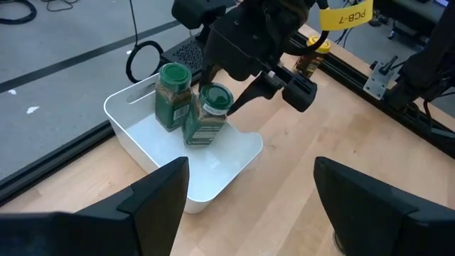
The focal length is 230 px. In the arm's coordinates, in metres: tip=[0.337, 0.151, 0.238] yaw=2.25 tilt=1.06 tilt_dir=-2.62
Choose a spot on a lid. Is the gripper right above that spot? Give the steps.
Lid: pixel (174, 71)
Going straight down, the gripper lands: below the image
Error right in the image ≈ -0.058 m
Error up in the image ≈ 0.211 m
Image right, in the arm's axes = (cos(yaw), sin(yaw)) = (cos(2.25), sin(2.25)) = (-0.628, 0.778)
Image up, in the arm's axes = (-sin(yaw), cos(yaw)) = (-0.778, -0.628)
Move = error right × image right + error up × image up = -0.058 × (-0.628, 0.778) + 0.211 × (-0.778, -0.628) = (-0.128, -0.178) m
New position = tip + move = (0.337, 0.151) + (-0.128, -0.178) = (0.209, -0.027) m
Distance to move = √((-0.128)² + (-0.178)²) = 0.219 m
Lined up (within 0.02 m)? 0.219 ≥ 0.02, so no
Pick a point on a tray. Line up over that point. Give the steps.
Tray: pixel (153, 146)
Going straight down, the gripper lands: below the image
Error right in the image ≈ -0.074 m
Error up in the image ≈ 0.159 m
Image right, in the arm's axes = (cos(yaw), sin(yaw)) = (cos(2.25), sin(2.25)) = (-0.628, 0.778)
Image up, in the arm's axes = (-sin(yaw), cos(yaw)) = (-0.778, -0.628)
Move = error right × image right + error up × image up = -0.074 × (-0.628, 0.778) + 0.159 × (-0.778, -0.628) = (-0.077, -0.157) m
New position = tip + move = (0.337, 0.151) + (-0.077, -0.157) = (0.260, -0.006) m
Distance to move = √((-0.077)² + (-0.157)²) = 0.175 m
Lined up before moving (within 0.02 m)? 0.175 ≥ 0.02, so no
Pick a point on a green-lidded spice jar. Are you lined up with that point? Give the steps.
Green-lidded spice jar: pixel (173, 97)
Going straight down, the gripper lands: below the image
Error right in the image ≈ -0.054 m
Error up in the image ≈ 0.188 m
Image right, in the arm's axes = (cos(yaw), sin(yaw)) = (cos(2.25), sin(2.25)) = (-0.628, 0.778)
Image up, in the arm's axes = (-sin(yaw), cos(yaw)) = (-0.778, -0.628)
Move = error right × image right + error up × image up = -0.054 × (-0.628, 0.778) + 0.188 × (-0.778, -0.628) = (-0.112, -0.160) m
New position = tip + move = (0.337, 0.151) + (-0.112, -0.160) = (0.225, -0.009) m
Distance to move = √((-0.112)² + (-0.160)²) = 0.195 m
Lined up (within 0.02 m)? 0.195 ≥ 0.02, so no
